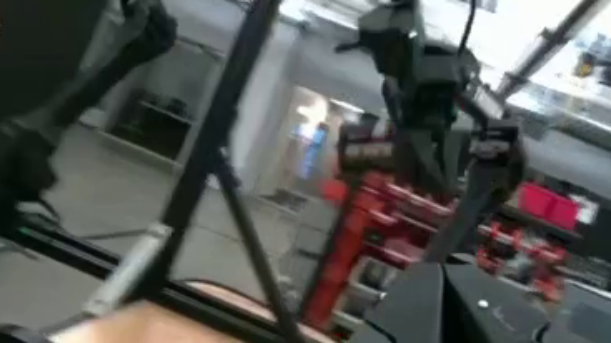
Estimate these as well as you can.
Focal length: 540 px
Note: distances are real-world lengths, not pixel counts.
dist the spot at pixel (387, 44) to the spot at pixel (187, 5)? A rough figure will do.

approx. 15 ft

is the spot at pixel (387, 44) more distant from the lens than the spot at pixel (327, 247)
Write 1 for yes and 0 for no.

0

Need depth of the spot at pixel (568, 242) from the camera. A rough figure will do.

approx. 7 ft

